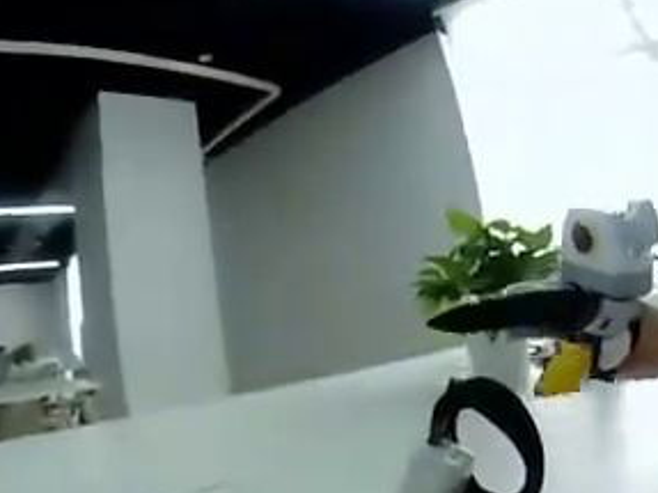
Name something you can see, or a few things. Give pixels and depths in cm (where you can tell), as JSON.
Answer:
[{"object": "black cable coil", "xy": [491, 450]}, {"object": "potted plant", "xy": [475, 264], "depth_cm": 101.2}]

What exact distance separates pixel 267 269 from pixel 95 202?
139.4 cm

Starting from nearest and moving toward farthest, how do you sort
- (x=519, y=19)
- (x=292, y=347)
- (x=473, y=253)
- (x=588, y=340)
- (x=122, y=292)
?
1. (x=588, y=340)
2. (x=473, y=253)
3. (x=519, y=19)
4. (x=122, y=292)
5. (x=292, y=347)

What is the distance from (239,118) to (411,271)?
1.867m

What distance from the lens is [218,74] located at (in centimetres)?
314.3

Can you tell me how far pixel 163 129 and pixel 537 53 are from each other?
2.466 m

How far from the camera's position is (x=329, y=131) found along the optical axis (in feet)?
10.892

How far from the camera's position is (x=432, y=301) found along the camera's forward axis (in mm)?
1116

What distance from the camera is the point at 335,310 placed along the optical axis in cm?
322.9

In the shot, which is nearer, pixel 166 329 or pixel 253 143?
pixel 166 329

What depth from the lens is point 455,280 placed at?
1.049 meters

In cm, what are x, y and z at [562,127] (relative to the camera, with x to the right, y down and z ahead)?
(120.3, -64.8, 223.3)

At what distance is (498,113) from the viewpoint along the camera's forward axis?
8.174 feet

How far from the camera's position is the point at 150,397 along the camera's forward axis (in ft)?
9.045

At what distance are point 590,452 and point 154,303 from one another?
112.21 inches

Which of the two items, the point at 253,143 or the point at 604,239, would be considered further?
the point at 253,143

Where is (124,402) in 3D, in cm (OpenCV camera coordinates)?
(-122.7, 92.7, 263.6)

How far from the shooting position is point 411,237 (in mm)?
2856
